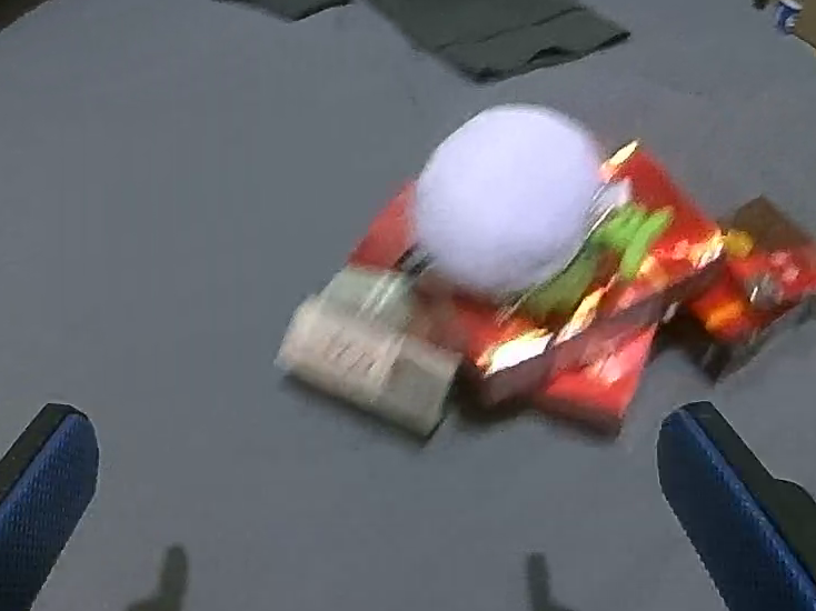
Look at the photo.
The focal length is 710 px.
Tell me the width of the pale small box in the real world. (in centimeters) Answer in JSON.
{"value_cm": 6.1}

When you look at this picture and think about how far things are from the camera, which would you say is nearer, the dark grey bed sheet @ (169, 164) or the pale small box? Answer in JSON.
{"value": "pale small box"}

How much distance lies between the dark grey bed sheet and the pale small box @ (364, 359), point to point in centimeters? Answer in JSON.
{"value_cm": 16.9}

